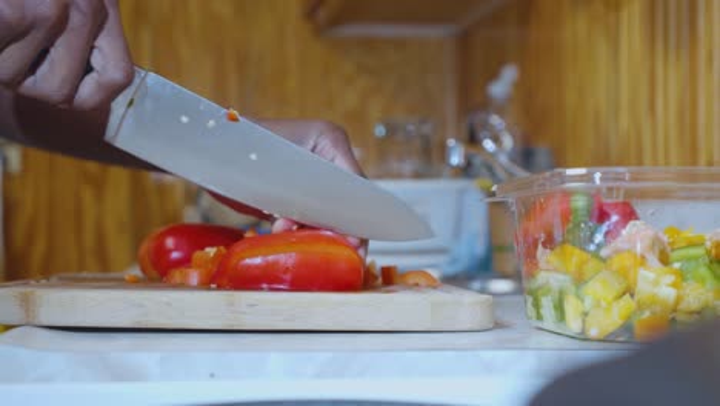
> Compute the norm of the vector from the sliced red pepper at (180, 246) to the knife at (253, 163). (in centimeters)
approx. 11.8 centimetres
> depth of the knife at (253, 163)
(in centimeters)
approx. 100.6 centimetres
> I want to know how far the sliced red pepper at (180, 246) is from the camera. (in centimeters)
approx. 109.5 centimetres
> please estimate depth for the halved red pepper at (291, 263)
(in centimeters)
approx. 93.2 centimetres
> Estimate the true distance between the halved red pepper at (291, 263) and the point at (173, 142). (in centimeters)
approx. 13.5 centimetres
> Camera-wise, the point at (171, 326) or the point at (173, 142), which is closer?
the point at (171, 326)
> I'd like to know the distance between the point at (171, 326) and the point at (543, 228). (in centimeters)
approx. 21.2 centimetres
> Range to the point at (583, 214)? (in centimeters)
approx. 85.7 centimetres
